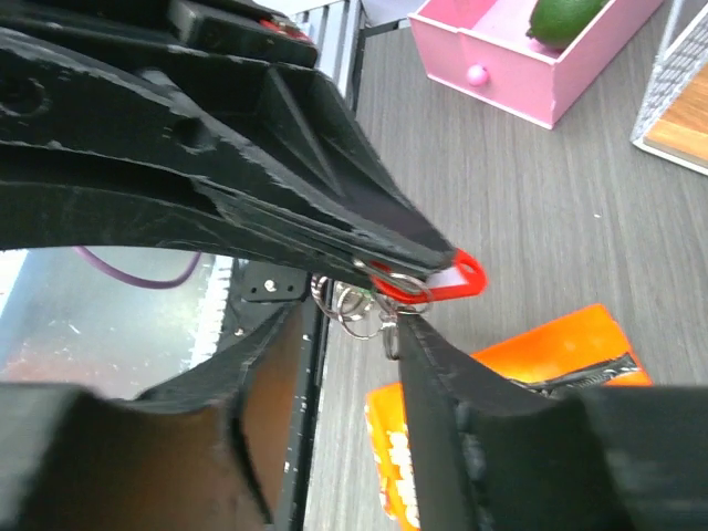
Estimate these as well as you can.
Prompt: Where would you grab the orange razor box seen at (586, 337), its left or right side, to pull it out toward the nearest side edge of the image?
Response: Right

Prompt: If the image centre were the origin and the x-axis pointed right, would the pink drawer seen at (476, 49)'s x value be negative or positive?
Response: Positive

